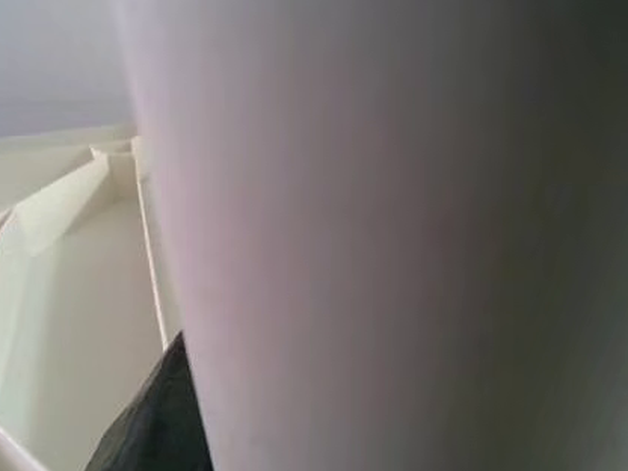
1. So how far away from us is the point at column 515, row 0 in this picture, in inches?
1.5 inches
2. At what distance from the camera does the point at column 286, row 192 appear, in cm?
4.8 centimeters
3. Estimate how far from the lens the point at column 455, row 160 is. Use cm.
4.3 centimeters
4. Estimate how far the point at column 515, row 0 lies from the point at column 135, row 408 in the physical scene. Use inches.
2.2 inches
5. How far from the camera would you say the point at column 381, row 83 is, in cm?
4.2 centimeters
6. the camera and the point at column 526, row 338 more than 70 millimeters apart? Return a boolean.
False
